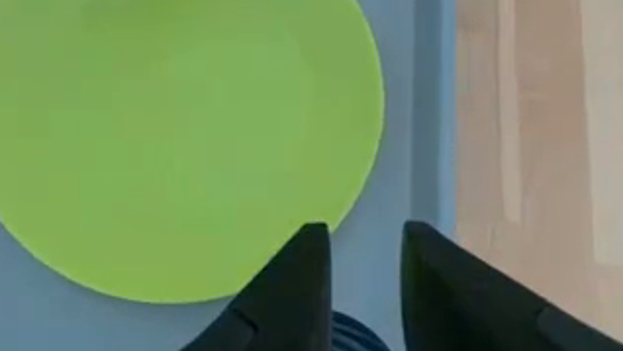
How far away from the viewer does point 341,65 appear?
39.5 centimetres

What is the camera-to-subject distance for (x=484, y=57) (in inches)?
16.90

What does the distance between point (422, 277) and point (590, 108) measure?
388mm

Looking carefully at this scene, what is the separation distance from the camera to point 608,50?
1.451 feet

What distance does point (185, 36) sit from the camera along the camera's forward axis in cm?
39.5

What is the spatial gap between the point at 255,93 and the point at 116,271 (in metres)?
0.134

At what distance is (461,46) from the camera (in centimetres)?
42.8

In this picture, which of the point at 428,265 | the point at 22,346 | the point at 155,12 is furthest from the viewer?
the point at 155,12

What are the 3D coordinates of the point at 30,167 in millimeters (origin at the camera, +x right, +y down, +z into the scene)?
(-163, -5, 363)

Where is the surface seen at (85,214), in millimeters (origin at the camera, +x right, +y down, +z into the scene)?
(-130, 22, 364)

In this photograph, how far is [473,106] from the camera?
0.421 metres

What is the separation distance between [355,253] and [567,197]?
0.479 ft

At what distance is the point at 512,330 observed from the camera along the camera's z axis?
6.8cm

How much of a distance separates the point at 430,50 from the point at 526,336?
0.364 m

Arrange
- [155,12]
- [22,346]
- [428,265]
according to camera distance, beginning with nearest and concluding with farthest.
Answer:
[428,265]
[22,346]
[155,12]

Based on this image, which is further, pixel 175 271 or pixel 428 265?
pixel 175 271

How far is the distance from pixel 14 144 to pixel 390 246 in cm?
23.1

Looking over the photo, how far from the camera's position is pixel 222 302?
37.5 centimetres

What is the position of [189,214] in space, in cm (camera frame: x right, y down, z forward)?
(-7.2, 2.3, 37.3)

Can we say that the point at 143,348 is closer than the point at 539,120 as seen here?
Yes

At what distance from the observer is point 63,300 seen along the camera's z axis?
363 millimetres

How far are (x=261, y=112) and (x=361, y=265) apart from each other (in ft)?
0.365
